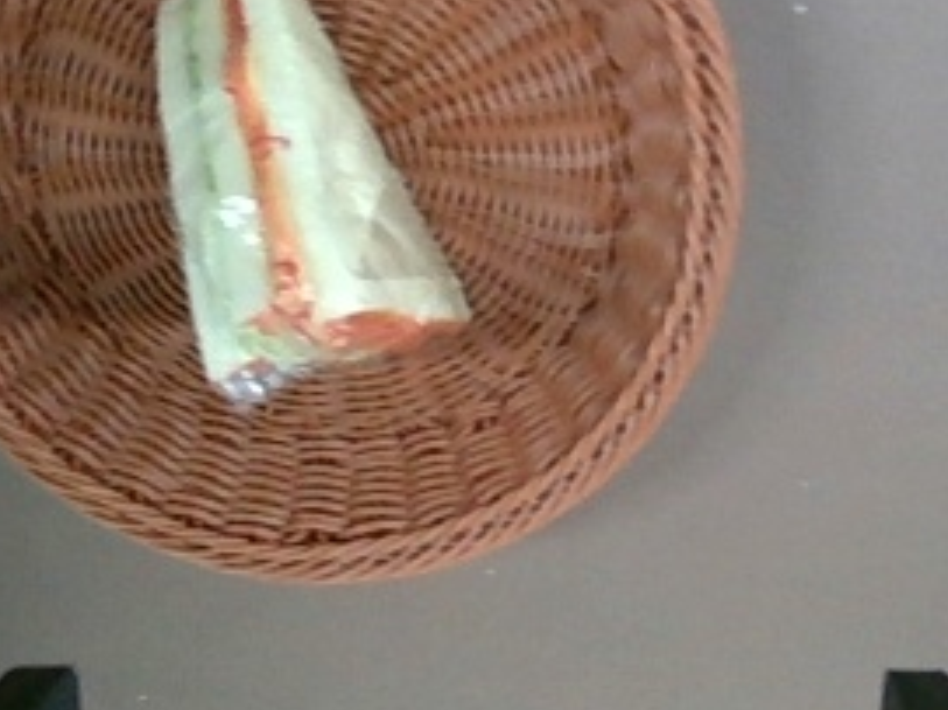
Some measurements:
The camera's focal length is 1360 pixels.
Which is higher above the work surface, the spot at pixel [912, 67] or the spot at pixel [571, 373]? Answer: the spot at pixel [571, 373]
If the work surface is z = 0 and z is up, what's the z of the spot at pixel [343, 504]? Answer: 3.6cm
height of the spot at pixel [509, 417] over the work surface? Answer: 2.4cm
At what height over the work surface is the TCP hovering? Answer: 33.9cm
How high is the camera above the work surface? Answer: 48.1cm
